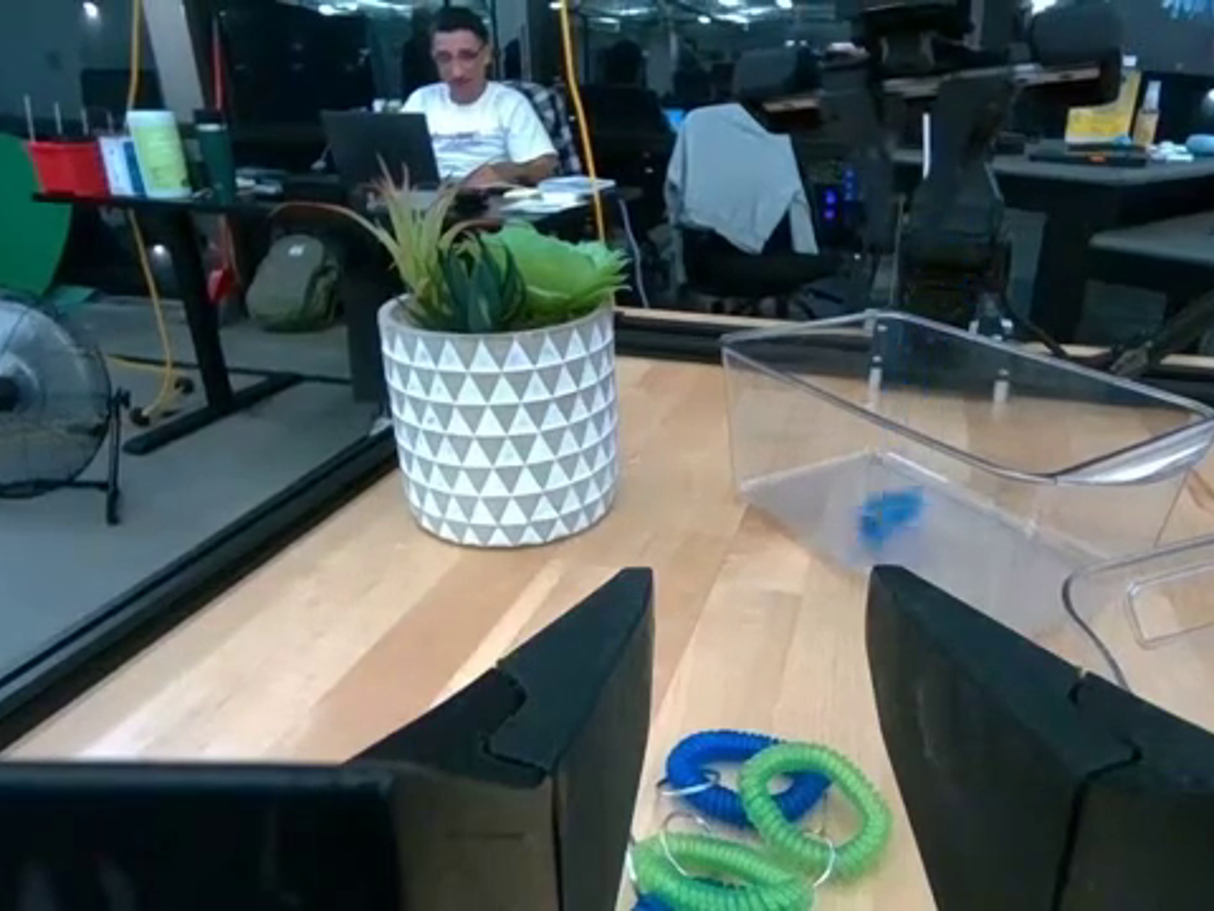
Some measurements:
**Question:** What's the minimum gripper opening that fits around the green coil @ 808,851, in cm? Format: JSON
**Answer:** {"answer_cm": 5.2}

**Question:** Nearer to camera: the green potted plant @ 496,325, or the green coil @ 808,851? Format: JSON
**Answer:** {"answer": "green coil"}

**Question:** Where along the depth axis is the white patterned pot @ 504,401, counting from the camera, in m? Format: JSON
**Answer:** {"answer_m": 0.427}

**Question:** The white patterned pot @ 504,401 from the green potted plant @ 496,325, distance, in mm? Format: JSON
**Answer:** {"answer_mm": 39}

